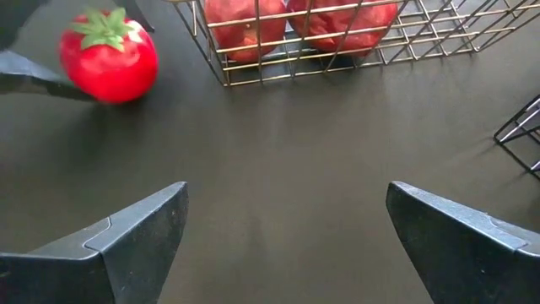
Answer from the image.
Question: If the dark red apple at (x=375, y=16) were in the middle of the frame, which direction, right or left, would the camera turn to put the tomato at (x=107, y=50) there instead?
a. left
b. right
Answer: a

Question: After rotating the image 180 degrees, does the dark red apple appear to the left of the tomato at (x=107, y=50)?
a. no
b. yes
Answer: b

